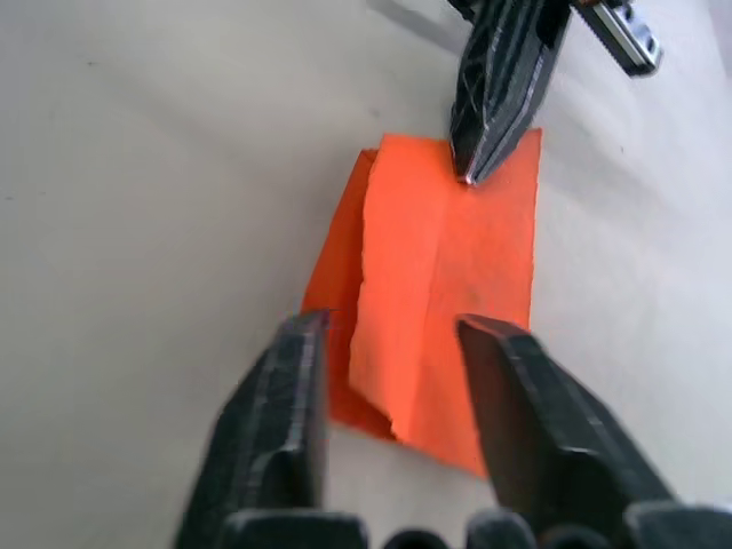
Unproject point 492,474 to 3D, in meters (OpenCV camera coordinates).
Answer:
(0.023, 0.037, 0.081)

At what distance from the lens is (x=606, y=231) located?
8.28 inches

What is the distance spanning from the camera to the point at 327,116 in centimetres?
14.6

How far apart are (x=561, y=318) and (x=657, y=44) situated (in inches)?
4.41

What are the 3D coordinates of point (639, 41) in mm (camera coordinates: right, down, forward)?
(101, -85, 164)

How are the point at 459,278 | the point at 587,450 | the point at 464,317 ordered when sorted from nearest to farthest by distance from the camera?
the point at 587,450, the point at 464,317, the point at 459,278

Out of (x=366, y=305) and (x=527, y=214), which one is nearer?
(x=366, y=305)

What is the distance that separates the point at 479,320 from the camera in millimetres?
98

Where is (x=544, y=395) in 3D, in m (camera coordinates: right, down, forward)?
(0.027, 0.019, 0.068)

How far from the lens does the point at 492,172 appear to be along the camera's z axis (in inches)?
6.21

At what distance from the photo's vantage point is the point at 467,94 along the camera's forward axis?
15.7 centimetres

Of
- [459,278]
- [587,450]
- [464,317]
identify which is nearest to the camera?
[587,450]

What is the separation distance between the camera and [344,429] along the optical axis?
0.109 m

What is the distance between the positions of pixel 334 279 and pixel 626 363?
0.138 metres

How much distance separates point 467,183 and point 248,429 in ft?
0.376

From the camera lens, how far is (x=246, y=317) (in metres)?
0.110

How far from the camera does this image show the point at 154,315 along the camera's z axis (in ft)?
0.325

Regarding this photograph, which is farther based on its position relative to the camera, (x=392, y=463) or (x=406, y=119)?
(x=406, y=119)

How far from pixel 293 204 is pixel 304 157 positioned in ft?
0.056

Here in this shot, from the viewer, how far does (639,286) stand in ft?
0.688

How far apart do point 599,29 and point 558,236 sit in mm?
79

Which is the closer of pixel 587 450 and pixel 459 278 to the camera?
pixel 587 450

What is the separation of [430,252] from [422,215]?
0.038 feet
